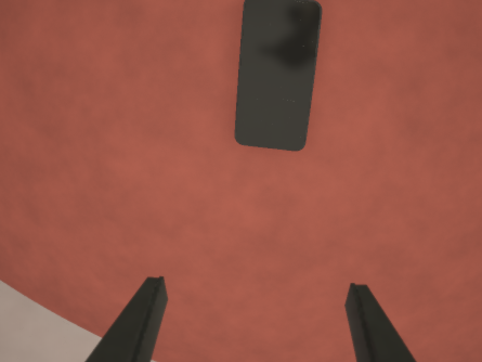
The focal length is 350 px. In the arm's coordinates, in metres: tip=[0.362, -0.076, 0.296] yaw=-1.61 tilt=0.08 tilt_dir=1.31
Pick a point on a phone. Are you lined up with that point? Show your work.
Phone: at (276, 70)
Where the gripper would land: (285, 87)
Offset right in the image ≈ -0.010 m
Offset up in the image ≈ 0.015 m
Image right, in the arm's axes = (cos(yaw), sin(yaw)) = (cos(-1.61), sin(-1.61)) = (-0.039, -0.999)
Image up, in the arm's axes = (-sin(yaw), cos(yaw)) = (0.999, -0.039)
Move = offset right × image right + offset up × image up = -0.010 × (-0.039, -0.999) + 0.015 × (0.999, -0.039) = (0.015, 0.009) m
New position = tip + move = (0.362, -0.076) + (0.015, 0.009) = (0.377, -0.067) m
Length of the move = √(0.015² + 0.009²) = 0.017 m
Lined up (within 0.02 m)? 0.017 < 0.02, so yes
